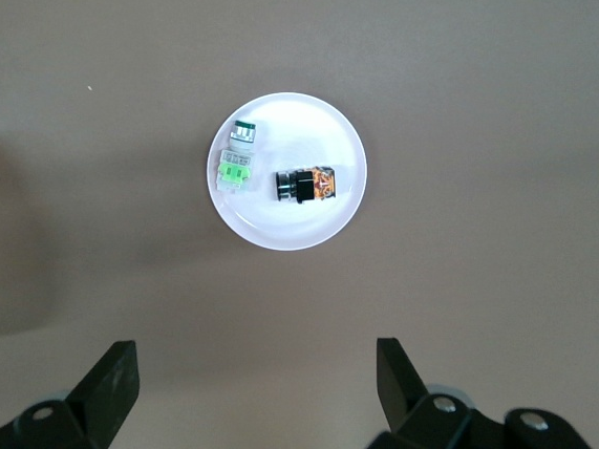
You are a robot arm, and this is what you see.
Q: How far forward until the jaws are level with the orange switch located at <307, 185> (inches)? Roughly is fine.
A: Approximately 12 inches.
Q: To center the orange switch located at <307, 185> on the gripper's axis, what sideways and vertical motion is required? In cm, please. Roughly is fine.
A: Move the gripper 4 centimeters to the right and 4 centimeters up.
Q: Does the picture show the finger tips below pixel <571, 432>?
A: No.
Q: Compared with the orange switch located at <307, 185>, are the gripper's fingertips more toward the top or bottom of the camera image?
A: The gripper's fingertips are nearer the bottom of the camera image than the orange switch located at <307, 185>.
